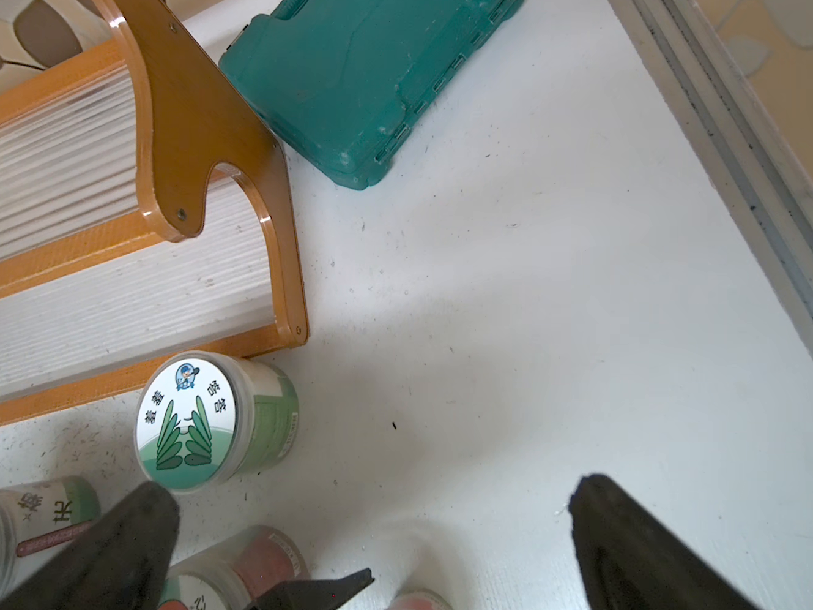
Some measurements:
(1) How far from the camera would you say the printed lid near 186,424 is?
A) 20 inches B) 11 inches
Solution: B
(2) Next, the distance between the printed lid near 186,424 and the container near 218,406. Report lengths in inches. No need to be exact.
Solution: 1 inch
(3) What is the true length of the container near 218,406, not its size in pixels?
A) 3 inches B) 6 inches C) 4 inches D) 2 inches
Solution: C
